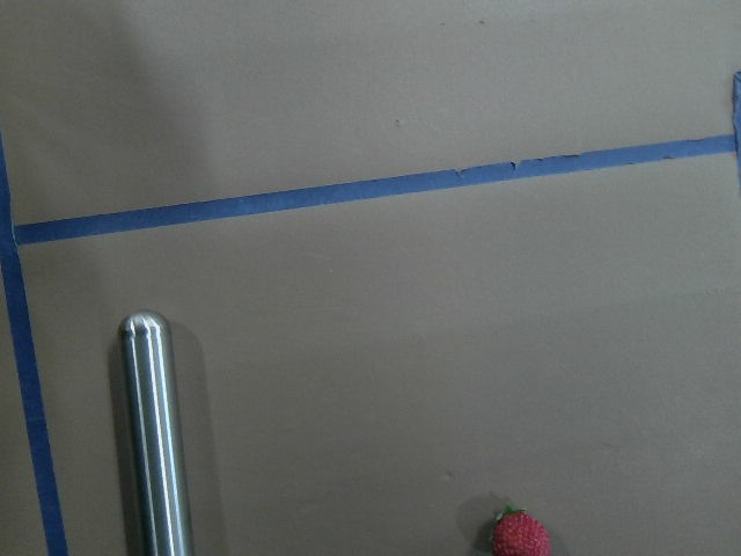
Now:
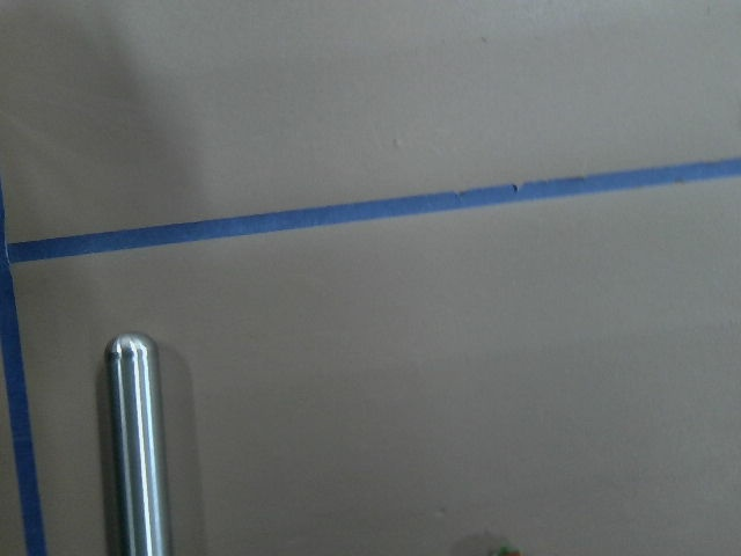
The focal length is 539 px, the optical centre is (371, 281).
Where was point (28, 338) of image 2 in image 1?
[38, 320]
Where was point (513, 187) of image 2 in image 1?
[511, 164]
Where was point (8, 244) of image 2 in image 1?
[15, 226]
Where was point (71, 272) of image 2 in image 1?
[80, 253]
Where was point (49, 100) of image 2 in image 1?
[52, 81]
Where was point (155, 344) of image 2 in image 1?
[167, 322]
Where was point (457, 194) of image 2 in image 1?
[458, 171]
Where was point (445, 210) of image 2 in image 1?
[446, 187]
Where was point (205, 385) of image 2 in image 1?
[217, 361]
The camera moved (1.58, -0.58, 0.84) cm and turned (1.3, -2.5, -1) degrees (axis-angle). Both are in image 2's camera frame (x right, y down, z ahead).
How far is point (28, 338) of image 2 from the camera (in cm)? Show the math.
In image 1: (38, 320)
Lens distortion: small
With the camera's turn undone = (38, 320) rotated by (-1.3, 2.5, 1) degrees = (68, 326)
Shift in x = 68 - 28 = 40 px
Pixels from centre = 68 - 371 = -303 px
Depth = (focal length * move right - pixels from centre * move ahead) / shift = (539 * 1.58 - (-303) * 0.84) / 40 = (851.62 - (-254.52)) / 40 = 1106.14 / 40 = 27.7 cm
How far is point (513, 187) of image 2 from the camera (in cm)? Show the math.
In image 1: (511, 164)
Lens distortion: small
With the camera's turn undone = (511, 164) rotated by (-1.3, 2.5, 1) degrees = (538, 178)
Shift in x = 538 - 513 = 25 px
Pixels from centre = 538 - 371 = 167 px
Depth = (focal length * move right - pixels from centre * move ahead) / shift = (539 * 1.58 - 167 * 0.84) / 25 = (851.62 - 140.28) / 25 = 711.34 / 25 = 28.5 cm
